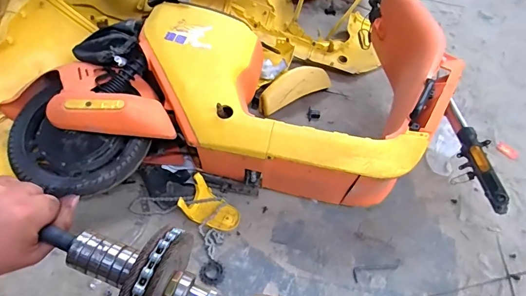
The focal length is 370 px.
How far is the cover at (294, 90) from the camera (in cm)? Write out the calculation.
Edges: (258, 106), (327, 74)
True size ≈ 27.5 cm
Size in the image = √((327 - 258)² + (106 - 74)²) = 76 px
Distance from the camera = focal length × true size / size in the image = 370 × 27.5 / 76 = 133.9 cm
